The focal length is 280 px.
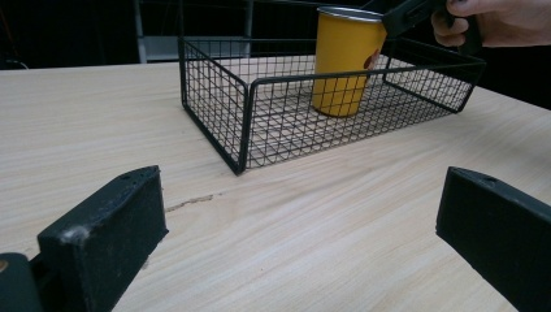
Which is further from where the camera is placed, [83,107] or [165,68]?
[165,68]

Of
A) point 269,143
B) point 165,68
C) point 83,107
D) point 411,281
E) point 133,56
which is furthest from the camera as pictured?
point 133,56

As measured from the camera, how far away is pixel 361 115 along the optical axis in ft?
1.201

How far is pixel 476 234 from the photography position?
6.9 cm

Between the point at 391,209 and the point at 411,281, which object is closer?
the point at 411,281

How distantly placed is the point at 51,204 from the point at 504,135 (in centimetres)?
48.4

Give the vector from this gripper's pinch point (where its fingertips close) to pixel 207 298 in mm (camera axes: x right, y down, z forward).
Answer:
(-45, 66, 32)

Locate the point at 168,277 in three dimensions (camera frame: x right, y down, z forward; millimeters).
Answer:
(-58, 66, 153)

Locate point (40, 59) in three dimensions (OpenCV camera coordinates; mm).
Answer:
(-881, -365, 1050)

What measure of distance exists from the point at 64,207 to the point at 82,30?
1.116 meters

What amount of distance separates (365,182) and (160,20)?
3.813 ft

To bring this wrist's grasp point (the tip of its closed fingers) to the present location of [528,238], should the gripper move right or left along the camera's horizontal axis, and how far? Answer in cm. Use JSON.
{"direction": "right", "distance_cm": 4.3}

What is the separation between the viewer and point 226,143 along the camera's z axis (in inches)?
10.82

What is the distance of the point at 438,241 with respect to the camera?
19.6cm

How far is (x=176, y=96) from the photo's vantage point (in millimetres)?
354

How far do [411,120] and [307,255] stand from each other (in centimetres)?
27.5

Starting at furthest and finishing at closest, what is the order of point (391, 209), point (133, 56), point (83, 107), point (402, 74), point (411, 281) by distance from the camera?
point (133, 56)
point (402, 74)
point (83, 107)
point (391, 209)
point (411, 281)

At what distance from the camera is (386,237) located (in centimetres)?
19.5

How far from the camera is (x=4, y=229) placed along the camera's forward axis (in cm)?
16.7

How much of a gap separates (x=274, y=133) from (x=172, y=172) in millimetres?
118

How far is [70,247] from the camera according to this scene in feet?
0.168

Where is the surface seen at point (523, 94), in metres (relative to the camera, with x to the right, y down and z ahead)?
(0.643, -0.161, 0.727)

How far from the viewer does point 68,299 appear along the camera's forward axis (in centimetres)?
5.3

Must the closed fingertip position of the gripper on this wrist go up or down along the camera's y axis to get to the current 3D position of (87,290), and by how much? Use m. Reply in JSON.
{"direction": "down", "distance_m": 0.018}

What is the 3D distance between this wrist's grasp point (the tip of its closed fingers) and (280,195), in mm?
109

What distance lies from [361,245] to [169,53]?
46.53 inches

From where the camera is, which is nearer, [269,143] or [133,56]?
[269,143]
